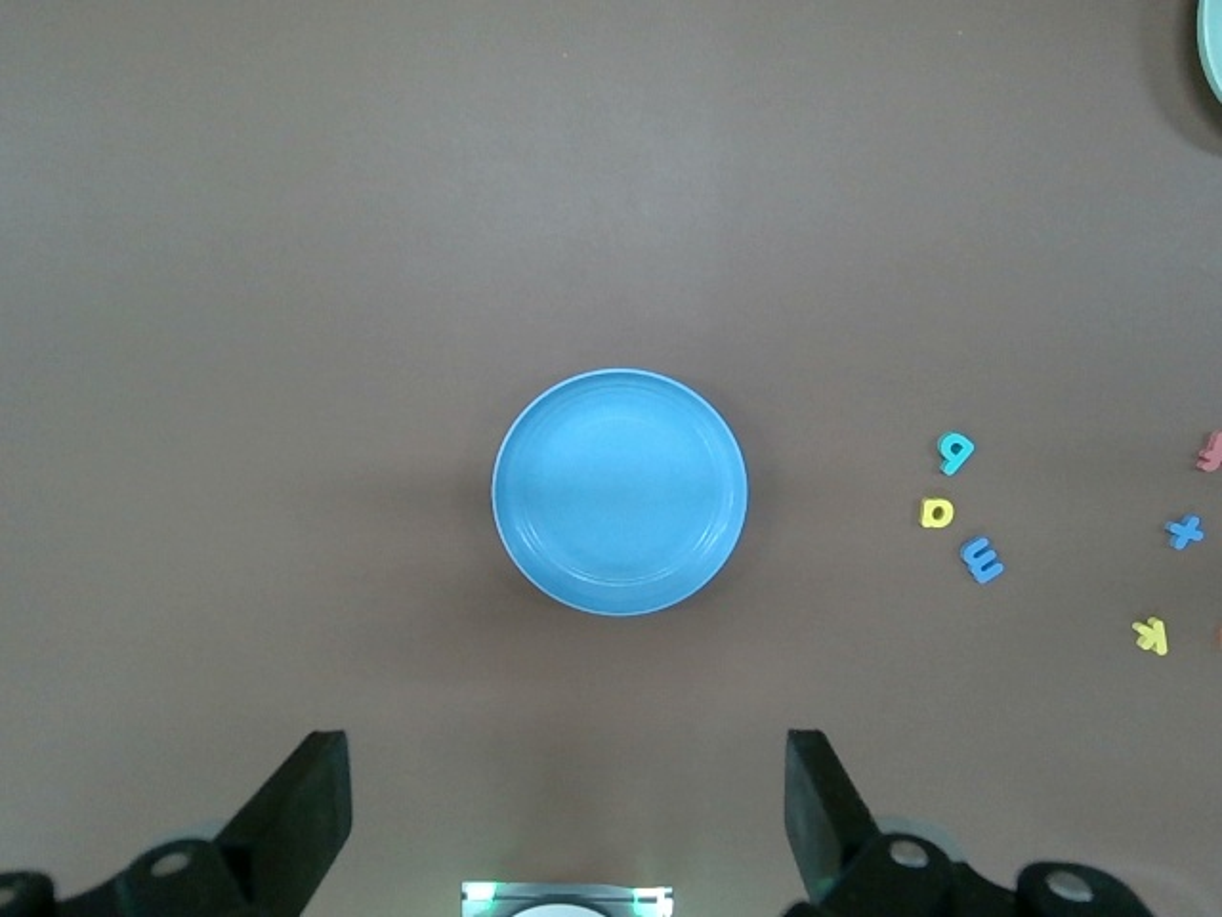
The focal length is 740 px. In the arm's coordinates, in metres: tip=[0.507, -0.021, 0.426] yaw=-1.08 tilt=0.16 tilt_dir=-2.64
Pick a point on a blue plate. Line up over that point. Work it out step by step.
Blue plate: at (621, 472)
Spot straight below the gripper: (601, 414)
Error right in the picture ≈ 0.014 m
Error up in the picture ≈ -0.047 m
Picture right, in the arm's axes = (cos(yaw), sin(yaw)) = (cos(-1.08), sin(-1.08)) = (0.471, -0.882)
Picture up, in the arm's axes = (-sin(yaw), cos(yaw)) = (0.882, 0.471)
Move = error right × picture right + error up × picture up = 0.014 × (0.471, -0.882) + (-0.047) × (0.882, 0.471) = (-0.035, -0.034) m
Target = tip + move = (0.507, -0.021) + (-0.035, -0.034) = (0.472, -0.055) m
Length of the move = √((-0.035)² + (-0.034)²) = 0.049 m
Lined up already (within 0.02 m)? 0.049 ≥ 0.02, so no
